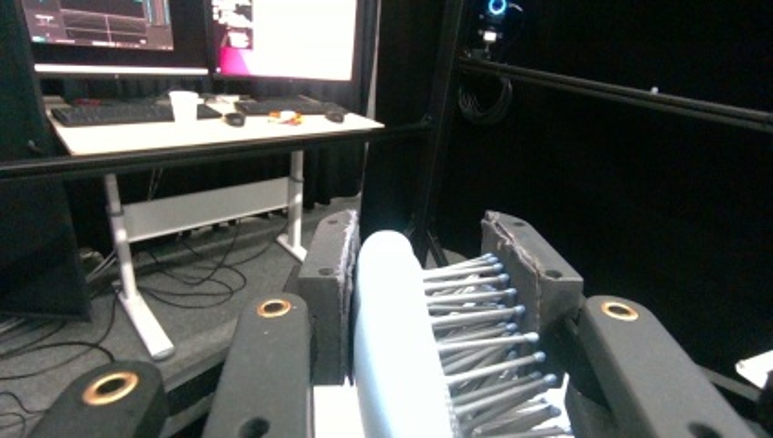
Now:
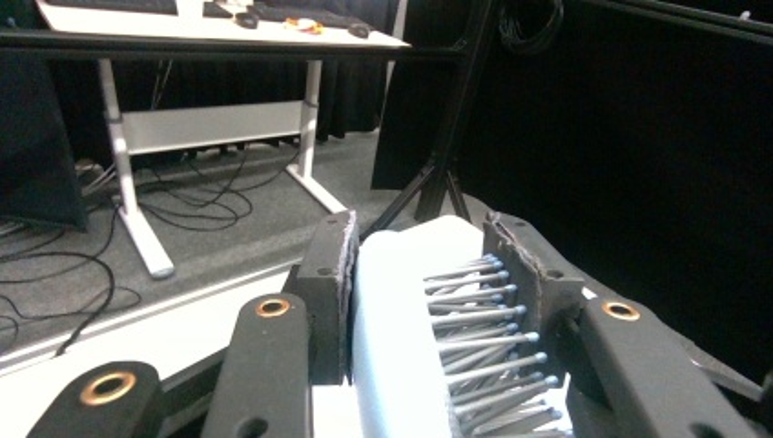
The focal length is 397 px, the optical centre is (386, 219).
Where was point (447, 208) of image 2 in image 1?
[430, 265]
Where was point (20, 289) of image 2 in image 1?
[25, 383]
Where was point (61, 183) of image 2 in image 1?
[66, 275]
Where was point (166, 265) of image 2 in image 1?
[166, 346]
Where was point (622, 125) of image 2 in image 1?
[574, 181]
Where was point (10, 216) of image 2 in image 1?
[11, 312]
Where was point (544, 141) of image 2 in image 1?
[510, 199]
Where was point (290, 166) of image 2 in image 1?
[280, 237]
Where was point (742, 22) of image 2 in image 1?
[655, 96]
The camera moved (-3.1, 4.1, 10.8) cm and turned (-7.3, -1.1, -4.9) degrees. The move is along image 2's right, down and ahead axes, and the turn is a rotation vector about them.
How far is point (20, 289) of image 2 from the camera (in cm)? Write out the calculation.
Match in image 1: (25, 383)
Lens distortion: small
With the camera's turn undone = (25, 383) rotated by (7.3, 1.1, 4.9) degrees = (42, 295)
Shift in x = 42 - 20 = 22 px
Pixels from centre = 42 - 386 = -344 px
Depth = (focal length * move right - pixels from centre * move ahead) / shift = (397 * (-3.1) - (-344) * 10.8) / 22 = (-1230.7 - (-3715.2)) / 22 = 2484.5 / 22 = 112.9 cm
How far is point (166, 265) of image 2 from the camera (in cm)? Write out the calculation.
Match in image 1: (166, 346)
Lens distortion: small
With the camera's turn undone = (166, 346) rotated by (7.3, 1.1, 4.9) degrees = (174, 273)
Shift in x = 174 - 166 = 8 px, too small to triangulate
Depth ~ 124.7 cm
